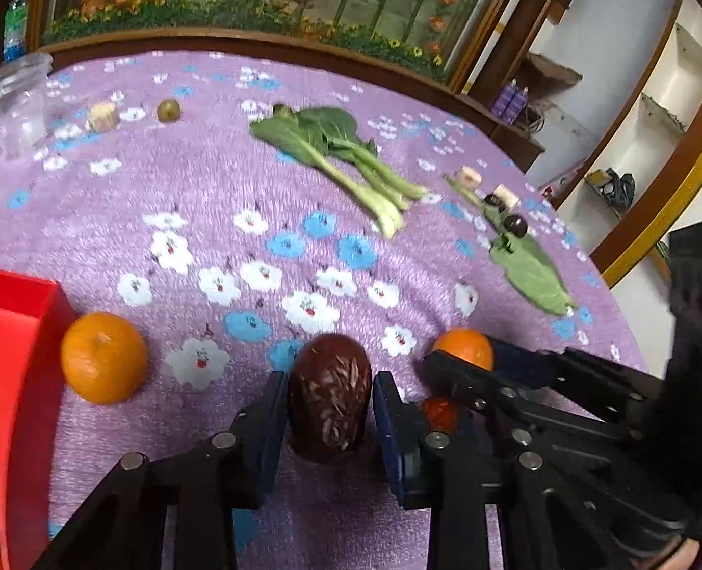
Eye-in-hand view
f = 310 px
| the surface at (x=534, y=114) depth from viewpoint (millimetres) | 1260 |
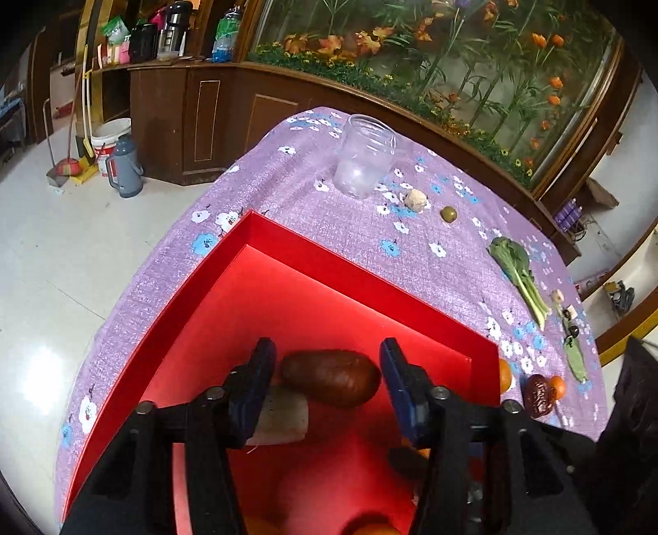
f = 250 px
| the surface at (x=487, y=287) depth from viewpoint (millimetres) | 284 |
